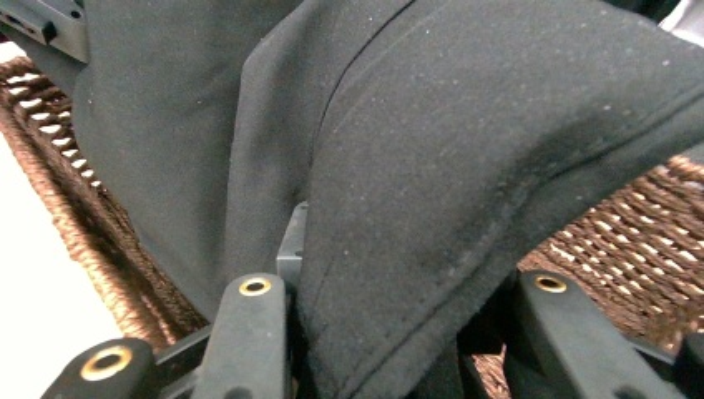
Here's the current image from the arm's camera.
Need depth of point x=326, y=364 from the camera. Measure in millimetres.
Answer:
Around 66 millimeters.
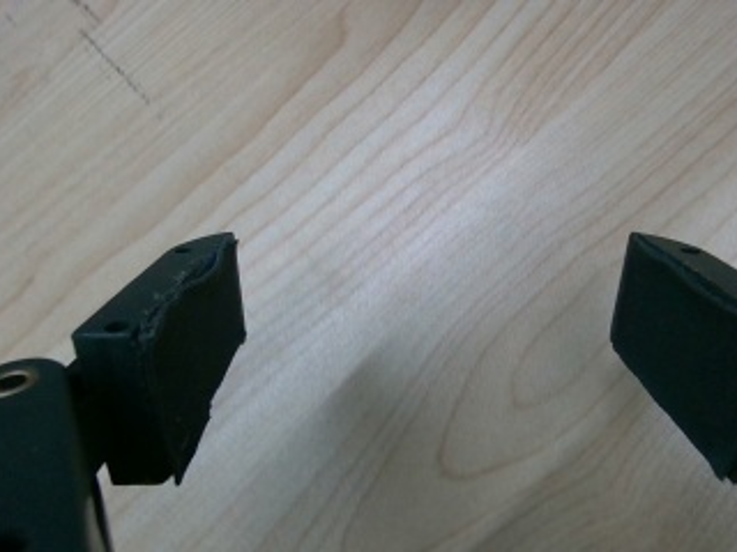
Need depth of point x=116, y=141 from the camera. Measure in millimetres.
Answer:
Around 181 millimeters.
